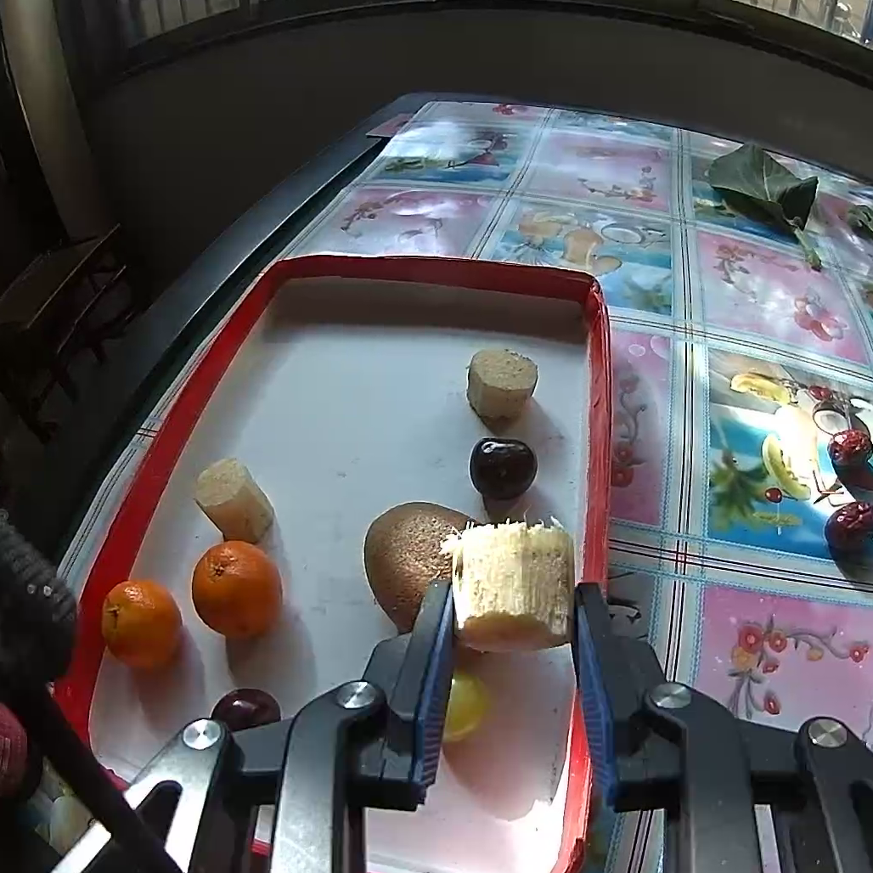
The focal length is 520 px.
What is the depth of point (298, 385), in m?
0.26
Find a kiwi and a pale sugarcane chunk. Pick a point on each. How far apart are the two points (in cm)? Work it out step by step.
Kiwi: pixel (403, 560), depth ~ 16.7 cm
Pale sugarcane chunk: pixel (229, 494), depth ~ 19.1 cm
Difference across the image ~ 8.2 cm
Depth difference = 19.1 - 16.7 = 2.4 cm
Straight-line distance = sqrt(difference across the image**2 + depth difference**2) = sqrt(8.2**2 + 2.4**2) = 8.5 cm
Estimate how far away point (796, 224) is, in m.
0.39
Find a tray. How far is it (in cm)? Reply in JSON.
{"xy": [333, 380], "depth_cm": 26.6}
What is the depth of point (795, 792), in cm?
5.9
